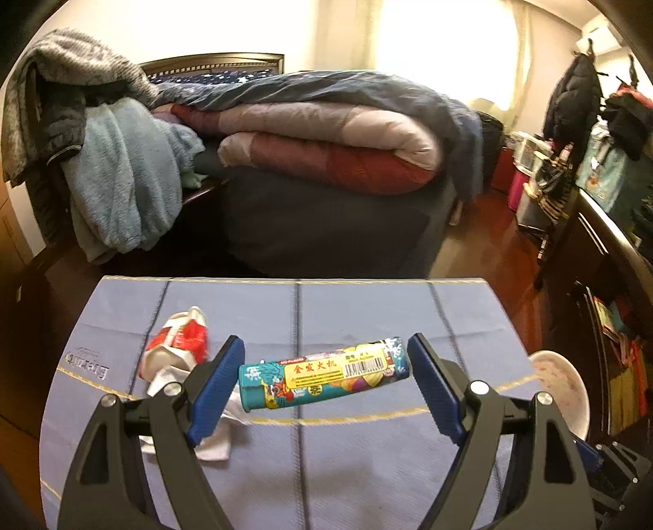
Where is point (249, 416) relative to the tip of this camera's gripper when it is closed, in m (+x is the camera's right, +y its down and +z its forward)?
(-0.064, 0.085, 0.043)

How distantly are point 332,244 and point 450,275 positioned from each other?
0.801m

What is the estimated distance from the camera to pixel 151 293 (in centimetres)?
25.6

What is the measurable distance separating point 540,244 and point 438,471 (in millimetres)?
2056

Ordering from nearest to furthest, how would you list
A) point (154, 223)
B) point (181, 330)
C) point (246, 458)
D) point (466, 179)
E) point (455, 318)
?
point (246, 458) → point (181, 330) → point (455, 318) → point (466, 179) → point (154, 223)

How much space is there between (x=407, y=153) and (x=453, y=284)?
0.227 m

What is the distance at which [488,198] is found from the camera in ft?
6.385

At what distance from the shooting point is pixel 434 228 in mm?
466

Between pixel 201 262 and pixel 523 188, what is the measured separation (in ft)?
8.032

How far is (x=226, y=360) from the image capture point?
0.085 m

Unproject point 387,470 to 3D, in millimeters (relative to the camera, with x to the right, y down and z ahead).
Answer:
(47, 156, 145)

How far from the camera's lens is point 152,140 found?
41.4cm

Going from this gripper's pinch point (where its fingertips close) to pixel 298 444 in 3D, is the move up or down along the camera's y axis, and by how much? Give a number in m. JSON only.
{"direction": "down", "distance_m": 0.101}

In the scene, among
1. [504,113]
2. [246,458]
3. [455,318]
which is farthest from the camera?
[504,113]

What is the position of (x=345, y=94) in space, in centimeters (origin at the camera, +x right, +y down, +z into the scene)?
(3.4, -34.3, 40.1)

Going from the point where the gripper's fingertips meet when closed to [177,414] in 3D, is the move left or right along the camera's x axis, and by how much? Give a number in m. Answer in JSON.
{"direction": "left", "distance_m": 0.043}

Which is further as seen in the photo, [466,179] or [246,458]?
[466,179]

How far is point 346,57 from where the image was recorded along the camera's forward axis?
230.4 cm

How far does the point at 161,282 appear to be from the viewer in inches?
10.70

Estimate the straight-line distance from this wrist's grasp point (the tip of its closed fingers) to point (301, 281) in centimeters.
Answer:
16.7

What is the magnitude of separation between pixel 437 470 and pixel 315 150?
1.776 feet

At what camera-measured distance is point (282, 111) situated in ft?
1.523

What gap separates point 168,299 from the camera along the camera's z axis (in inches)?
9.99

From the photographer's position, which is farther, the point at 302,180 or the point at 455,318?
the point at 302,180

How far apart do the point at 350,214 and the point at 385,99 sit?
246mm

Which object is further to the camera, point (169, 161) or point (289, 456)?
point (169, 161)

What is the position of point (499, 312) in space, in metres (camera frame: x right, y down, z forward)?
(0.230, 0.056, 0.276)
